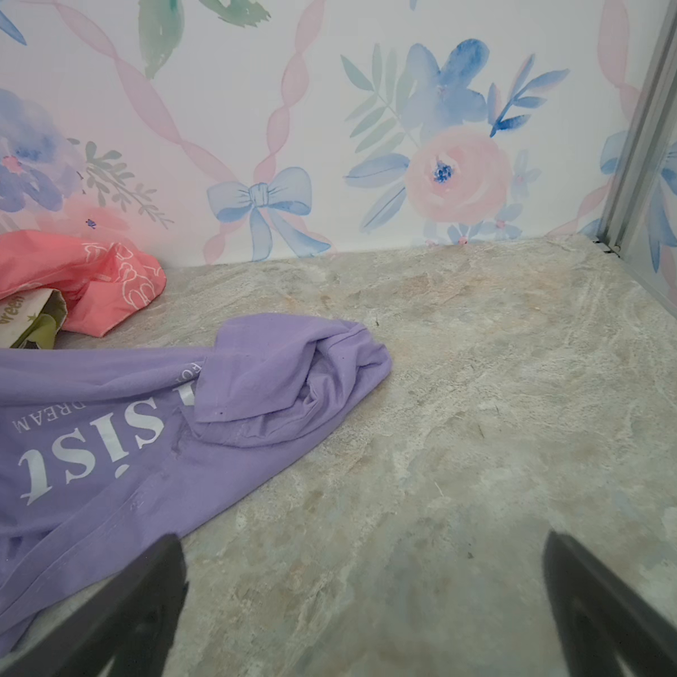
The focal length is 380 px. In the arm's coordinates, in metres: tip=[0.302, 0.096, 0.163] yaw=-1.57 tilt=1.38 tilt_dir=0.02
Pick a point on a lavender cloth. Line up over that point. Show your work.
Lavender cloth: at (31, 461)
Where the gripper would land: below the picture
Error right in the picture ≈ -0.247 m
Error up in the picture ≈ 0.121 m
Picture right, in the arm's axes = (cos(yaw), sin(yaw)) = (cos(-1.57), sin(-1.57)) = (0.001, -1.000)
Picture up, in the arm's axes = (-sin(yaw), cos(yaw)) = (1.000, 0.001)
Move = error right × picture right + error up × picture up = -0.247 × (0.001, -1.000) + 0.121 × (1.000, 0.001) = (0.121, 0.247) m
Goal = tip + move = (0.302, 0.096) + (0.121, 0.247) = (0.423, 0.343) m
Distance to move = √(0.121² + 0.247²) = 0.275 m
Lined up already (within 0.02 m)? 0.275 ≥ 0.02, so no
